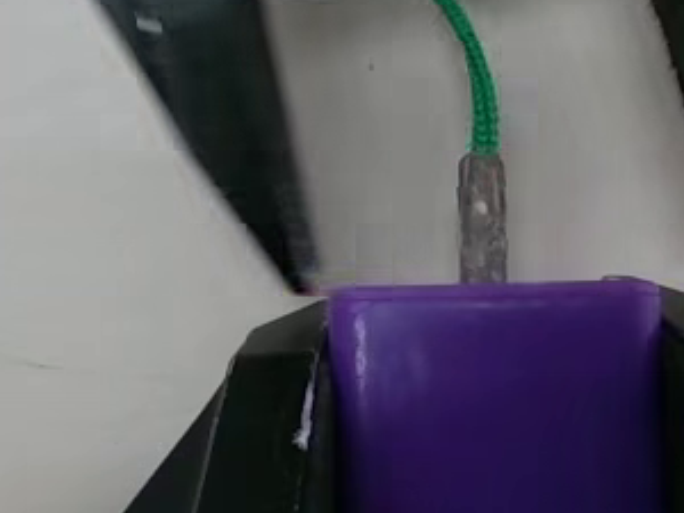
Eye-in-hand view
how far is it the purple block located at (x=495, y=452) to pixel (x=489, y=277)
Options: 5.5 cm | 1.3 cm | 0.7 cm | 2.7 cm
2.7 cm
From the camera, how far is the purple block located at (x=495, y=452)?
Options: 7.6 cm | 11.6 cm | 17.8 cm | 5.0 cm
7.6 cm
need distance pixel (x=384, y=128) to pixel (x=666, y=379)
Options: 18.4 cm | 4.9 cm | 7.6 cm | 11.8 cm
4.9 cm
